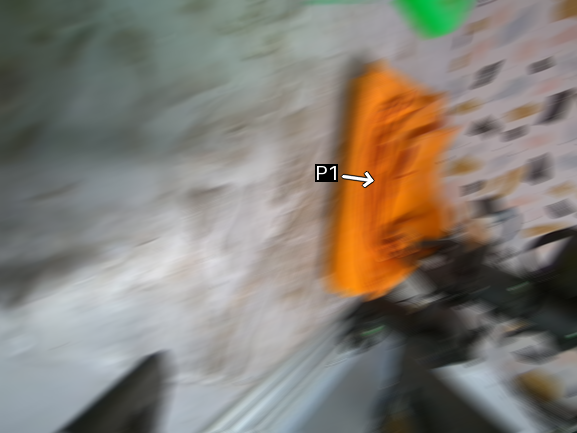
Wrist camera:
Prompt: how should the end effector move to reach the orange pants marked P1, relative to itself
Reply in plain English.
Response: I can touch the orange pants marked P1 with my fingertips by moving 10.0 centimeters right, 0.3 centimeters up and 20.1 centimeters forward.

